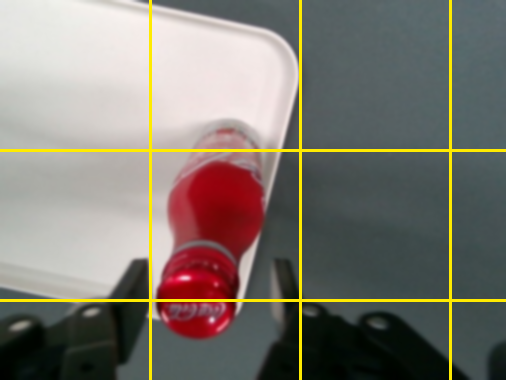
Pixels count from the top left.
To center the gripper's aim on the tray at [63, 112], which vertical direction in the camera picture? up
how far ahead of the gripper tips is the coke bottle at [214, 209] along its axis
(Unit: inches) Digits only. 0.5
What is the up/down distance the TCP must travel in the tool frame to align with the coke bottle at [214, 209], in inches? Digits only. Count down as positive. -1.0
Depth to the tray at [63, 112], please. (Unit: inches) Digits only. 11.7
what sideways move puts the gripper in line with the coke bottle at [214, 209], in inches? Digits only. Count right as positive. 0.1
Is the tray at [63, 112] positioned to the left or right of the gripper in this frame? left
